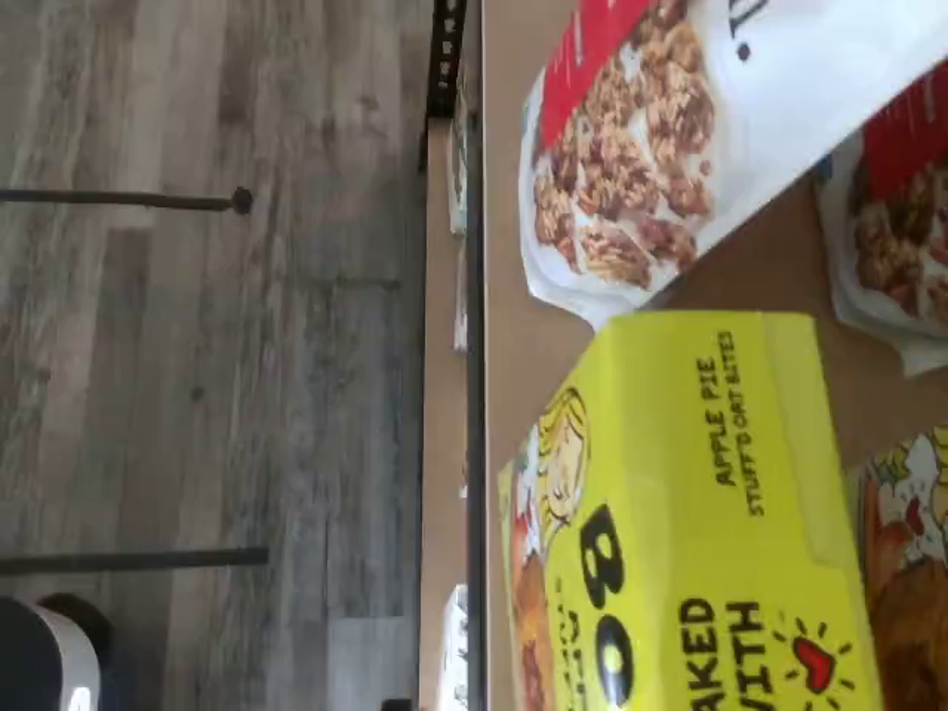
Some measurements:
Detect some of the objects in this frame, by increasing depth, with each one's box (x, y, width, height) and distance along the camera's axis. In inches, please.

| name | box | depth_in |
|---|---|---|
| yellow snack box | [499, 313, 382, 398] | 7.1 |
| white granola bag | [518, 0, 430, 329] | 10.5 |
| white granola bag | [816, 61, 132, 314] | 13.5 |
| white granola bag | [435, 585, 33, 126] | 32.2 |
| white granola bag | [453, 236, 15, 117] | 40.1 |
| white granola bag | [446, 67, 24, 170] | 40.8 |

